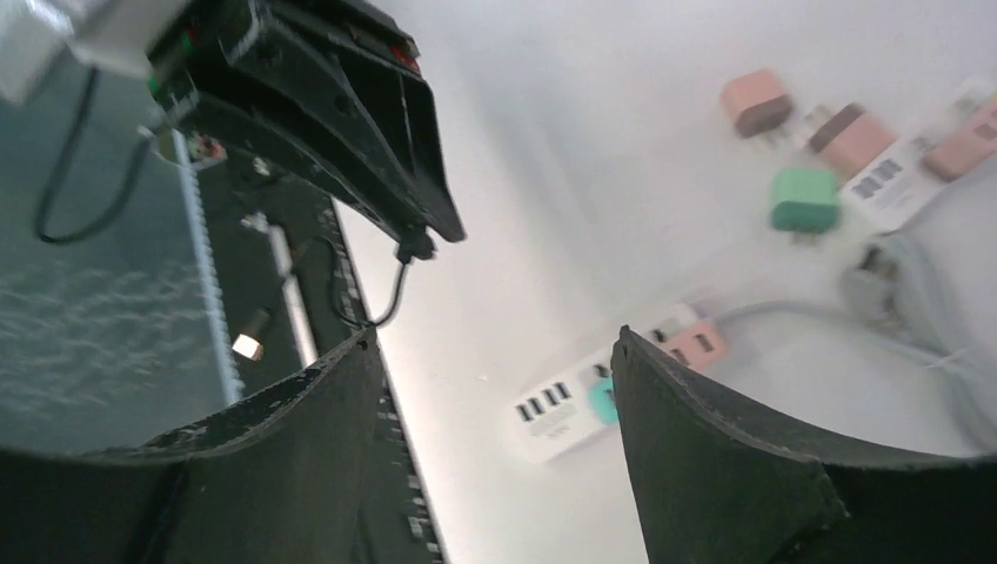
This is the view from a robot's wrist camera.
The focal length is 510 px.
1. Suppose the plug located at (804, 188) stays put and the white power strip is blown toward it. Would the white power strip drift to the right in the photo?
Yes.
2. Suppose the plug is rotated so it points at the white power strip. Does it then point right or left in the camera's view?
Left.
3. Scanning this photo from top to bottom, which of the plug or the white power strip do you reach last?
The white power strip.
